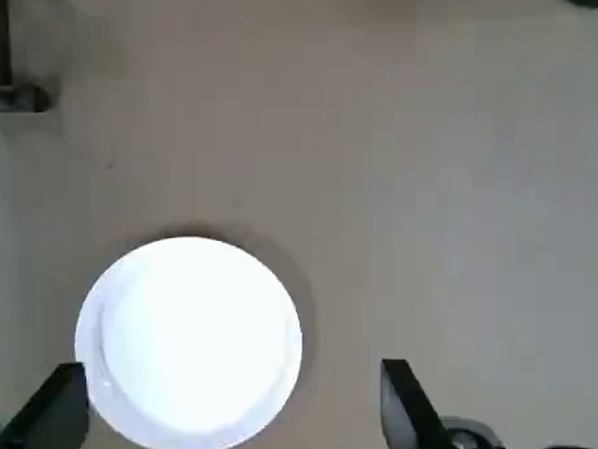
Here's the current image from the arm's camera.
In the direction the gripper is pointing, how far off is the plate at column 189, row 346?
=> 26.4 centimeters.
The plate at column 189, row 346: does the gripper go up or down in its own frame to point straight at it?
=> Down.
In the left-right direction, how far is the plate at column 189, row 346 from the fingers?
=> Left by 5.8 centimeters.
